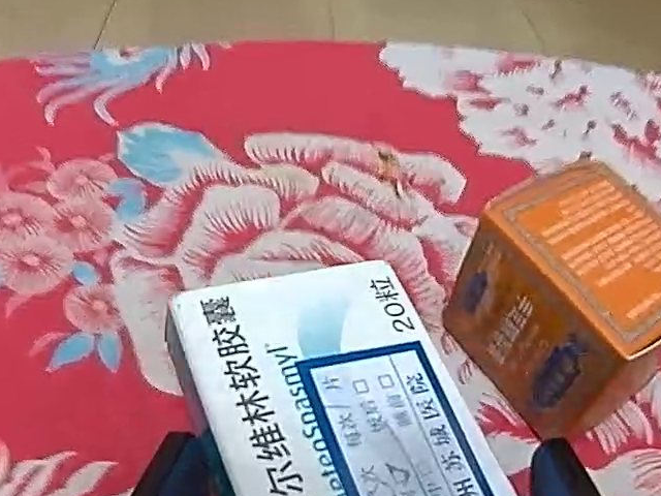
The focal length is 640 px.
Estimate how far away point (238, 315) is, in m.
0.12
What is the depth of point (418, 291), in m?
0.18
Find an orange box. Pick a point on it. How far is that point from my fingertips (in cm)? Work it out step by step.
Where the fingertips would meet: at (374, 448), depth ≈ 13.1 cm
Orange box: at (575, 277), depth ≈ 13.0 cm
Ahead = object depth − fingertip depth = 13.0 − 13.1 = -0.1 cm
Right of the fingertips ≈ 4.3 cm
Down from the fingertips ≈ -3.6 cm
Distance = √(ahead² + right² + down²) = √((-0.1)² + 4.3² + (-3.6)²) = 5.6 cm
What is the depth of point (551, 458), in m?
0.11
